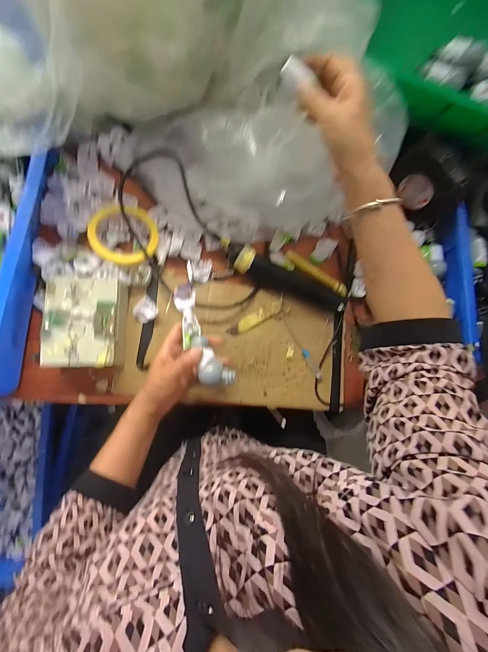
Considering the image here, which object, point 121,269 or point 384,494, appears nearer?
point 384,494

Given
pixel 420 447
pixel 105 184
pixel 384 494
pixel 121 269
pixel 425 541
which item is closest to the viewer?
pixel 425 541

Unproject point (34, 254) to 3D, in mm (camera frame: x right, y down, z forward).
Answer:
(-301, -102, 403)

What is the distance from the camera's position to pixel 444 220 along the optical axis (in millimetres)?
509

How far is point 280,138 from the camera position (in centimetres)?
37.1

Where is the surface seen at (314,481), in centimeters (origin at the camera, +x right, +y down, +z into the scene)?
(6.1, 13.5, 24.4)

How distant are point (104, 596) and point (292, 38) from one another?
1.815 feet

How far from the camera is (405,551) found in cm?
15.7

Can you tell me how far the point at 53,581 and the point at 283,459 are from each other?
262 mm

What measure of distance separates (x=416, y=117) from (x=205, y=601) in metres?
0.666

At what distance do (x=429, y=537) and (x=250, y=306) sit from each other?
1.185 feet

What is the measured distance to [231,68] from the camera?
39.4 centimetres

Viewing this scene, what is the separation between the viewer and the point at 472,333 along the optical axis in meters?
0.450

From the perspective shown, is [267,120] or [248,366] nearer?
[267,120]

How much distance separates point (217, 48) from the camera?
397 mm

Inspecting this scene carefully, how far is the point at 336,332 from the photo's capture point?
488 millimetres

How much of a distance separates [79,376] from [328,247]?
454 millimetres

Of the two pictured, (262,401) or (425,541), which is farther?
(262,401)

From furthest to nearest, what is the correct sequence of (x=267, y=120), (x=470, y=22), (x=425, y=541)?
(x=470, y=22) > (x=267, y=120) > (x=425, y=541)

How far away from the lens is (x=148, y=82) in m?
0.372

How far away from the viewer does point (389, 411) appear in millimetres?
263

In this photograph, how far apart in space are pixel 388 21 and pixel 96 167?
834 millimetres

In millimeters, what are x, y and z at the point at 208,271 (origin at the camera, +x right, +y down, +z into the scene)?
(-59, -90, 464)
